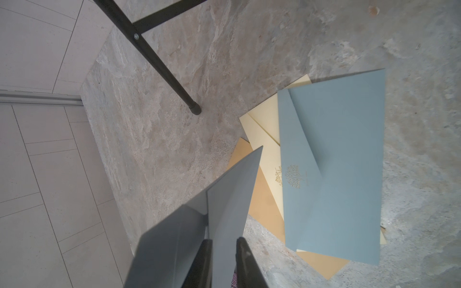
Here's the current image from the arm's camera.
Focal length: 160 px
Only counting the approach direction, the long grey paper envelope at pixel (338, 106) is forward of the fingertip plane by 14.1 centimeters.
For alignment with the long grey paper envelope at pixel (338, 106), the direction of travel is right.
